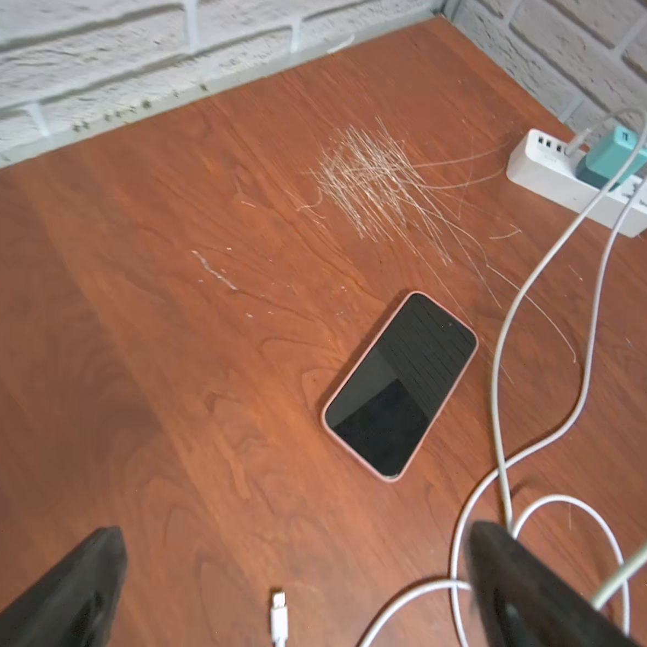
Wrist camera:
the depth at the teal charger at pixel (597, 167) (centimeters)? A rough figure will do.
36 centimeters

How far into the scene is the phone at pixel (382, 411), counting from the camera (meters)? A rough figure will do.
0.29 meters

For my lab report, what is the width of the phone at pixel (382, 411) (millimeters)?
74 millimeters

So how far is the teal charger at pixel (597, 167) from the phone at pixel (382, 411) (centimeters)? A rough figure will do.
32 centimeters

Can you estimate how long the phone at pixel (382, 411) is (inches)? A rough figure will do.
6 inches

